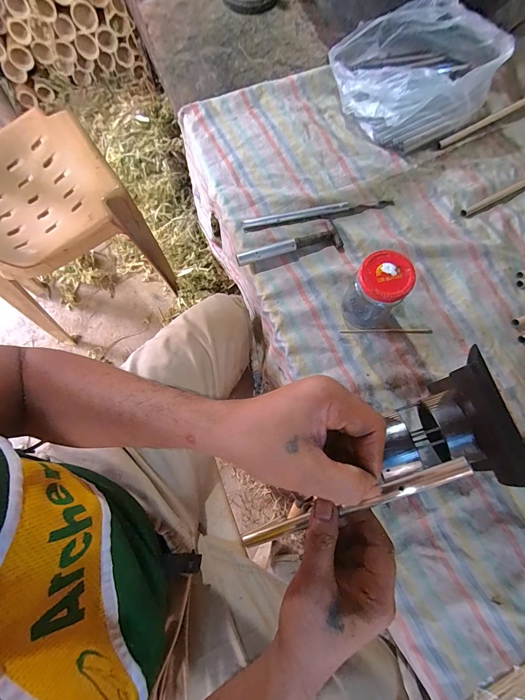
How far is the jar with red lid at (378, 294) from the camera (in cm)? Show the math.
Opposite edges: (404, 255), (349, 325)
Physical span ~ 11.6 cm
Span in the image = sqrt((404 - 349)**2 + (325 - 255)**2) = 89 px
Focal length ~ 320 px
Distance from the camera = focal length * physical span / span in the image = 320 * 11.6 / 89 = 41.7 cm
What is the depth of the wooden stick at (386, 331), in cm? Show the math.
Opposite edges: (339, 331), (432, 331)
Physical span ~ 13.4 cm
Span in the image = 432 - 339 = 93 px
Distance from the camera = focal length * physical span / span in the image = 320 * 13.4 / 93 = 46.1 cm
